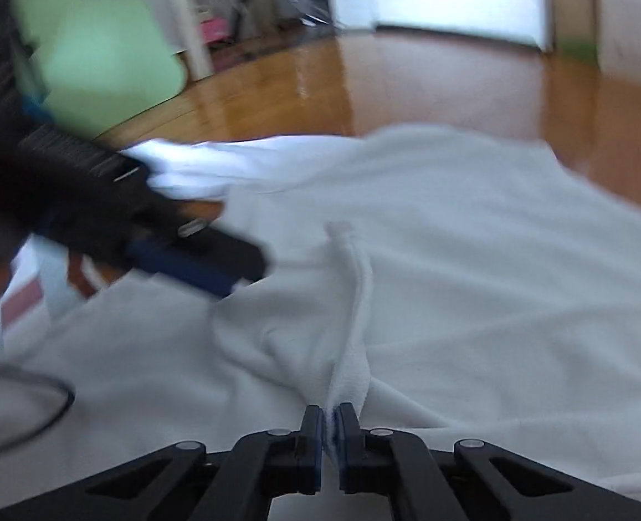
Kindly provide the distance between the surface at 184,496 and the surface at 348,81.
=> The real-world distance between the surface at 184,496 and the surface at 348,81 is approximately 32.5 inches.
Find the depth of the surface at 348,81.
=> Relative to the camera, the surface at 348,81 sits at a depth of 30.8 inches.
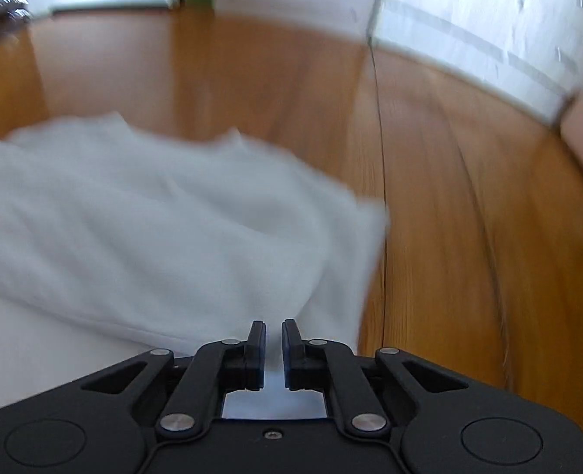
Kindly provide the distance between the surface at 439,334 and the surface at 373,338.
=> The real-world distance between the surface at 439,334 and the surface at 373,338 is approximately 2.6 inches.
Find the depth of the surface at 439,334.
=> Relative to the camera, the surface at 439,334 sits at a depth of 10.1 inches.
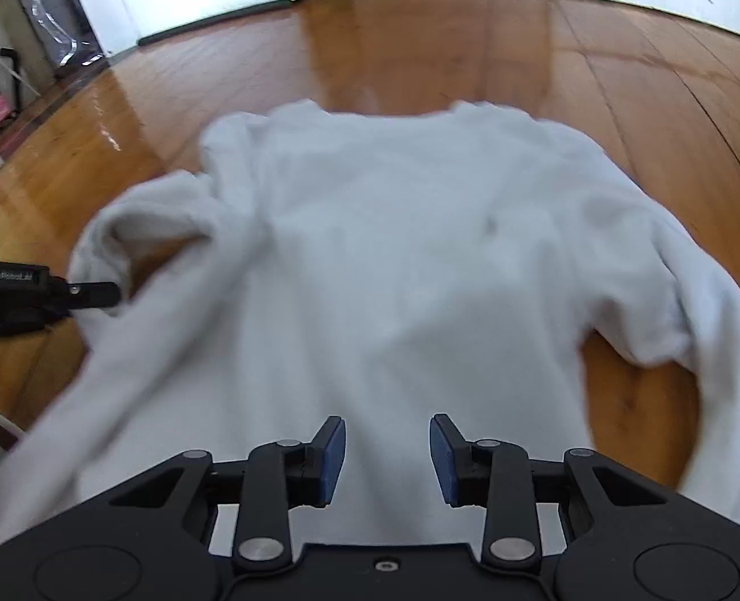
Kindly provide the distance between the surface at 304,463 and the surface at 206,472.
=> The real-world distance between the surface at 304,463 and the surface at 206,472 is approximately 0.9 inches.
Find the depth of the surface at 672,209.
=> Relative to the camera, the surface at 672,209 sits at a depth of 10.9 inches.
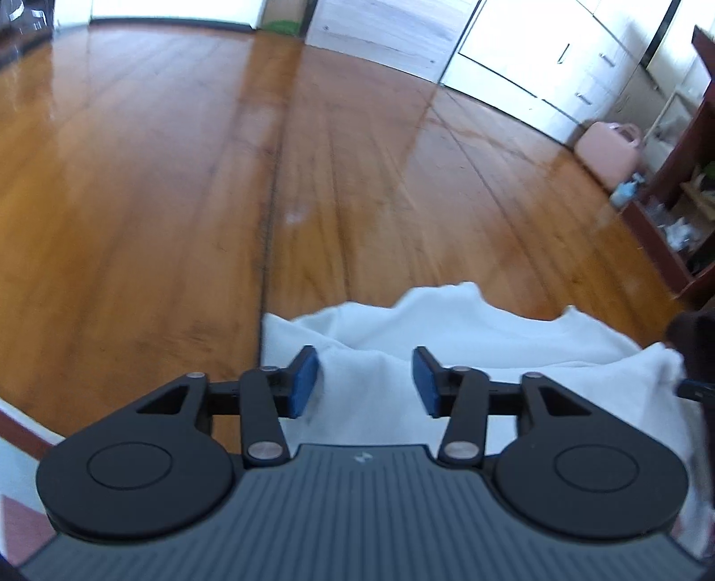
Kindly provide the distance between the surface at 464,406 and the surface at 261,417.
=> The real-world distance between the surface at 464,406 and the surface at 261,417 is approximately 2.0 inches.
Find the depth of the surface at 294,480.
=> Relative to the camera, the surface at 294,480 sits at a depth of 2.1 inches.
